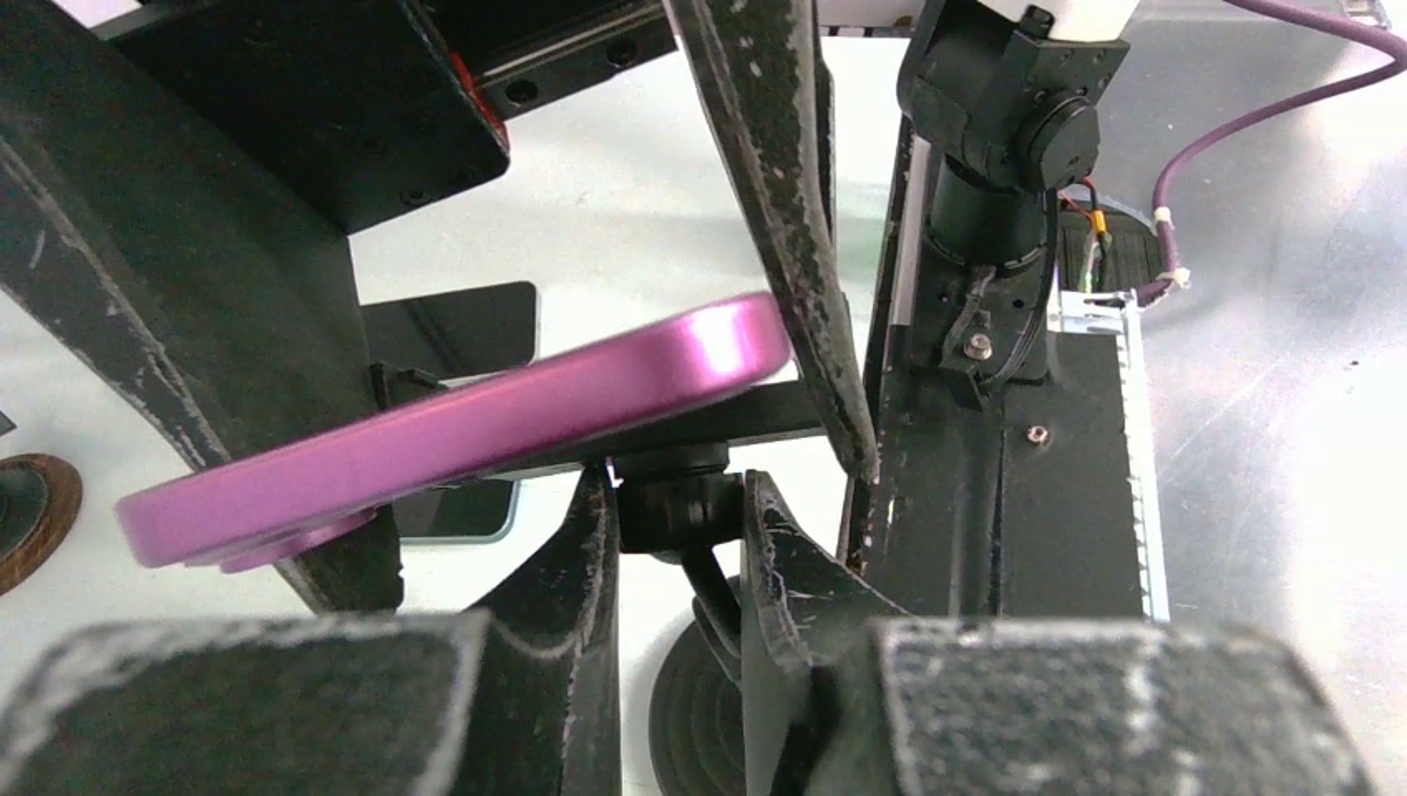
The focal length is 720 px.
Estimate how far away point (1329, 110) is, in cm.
45.6
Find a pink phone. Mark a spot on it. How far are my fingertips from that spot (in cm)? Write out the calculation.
Where the fingertips would meet: pixel (696, 484), depth ≈ 14.9 cm
Pink phone: pixel (256, 509), depth ≈ 7.1 cm
Forward = object depth − fingertip depth = 7.1 − 14.9 = -7.8 cm
Right of the fingertips ≈ -4.3 cm
Down from the fingertips ≈ -0.7 cm
Straight-line distance = √(forward² + right² + down²) = √((-7.8)² + (-4.3)² + (-0.7)²) = 8.9 cm
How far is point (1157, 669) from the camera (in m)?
0.03
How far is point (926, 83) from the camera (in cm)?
32.8
